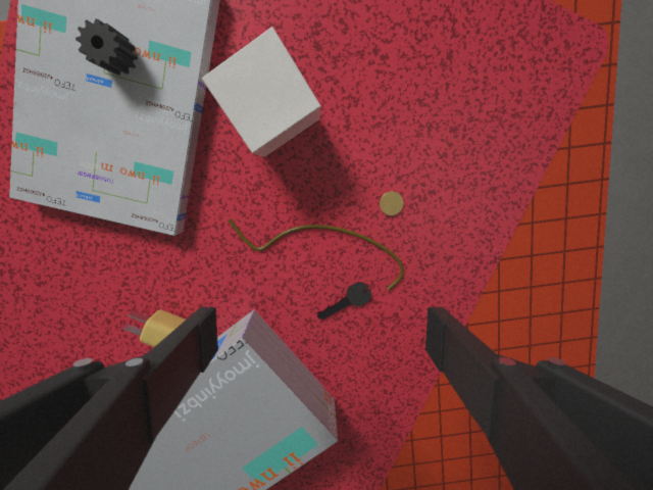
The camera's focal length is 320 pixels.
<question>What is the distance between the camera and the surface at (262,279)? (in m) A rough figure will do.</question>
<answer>Approximately 0.28 meters.</answer>
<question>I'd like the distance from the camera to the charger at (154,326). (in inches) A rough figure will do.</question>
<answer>10 inches or so.</answer>
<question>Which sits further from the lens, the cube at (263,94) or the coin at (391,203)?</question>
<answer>the coin</answer>
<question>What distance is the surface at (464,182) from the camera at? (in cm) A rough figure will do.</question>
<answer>The camera is 27 centimeters from the surface at (464,182).</answer>
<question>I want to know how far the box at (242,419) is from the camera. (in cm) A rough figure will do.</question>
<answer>The camera is 25 centimeters from the box at (242,419).</answer>
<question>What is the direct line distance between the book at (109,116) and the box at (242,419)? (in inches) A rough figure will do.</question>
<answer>Straight line: 10 inches.</answer>
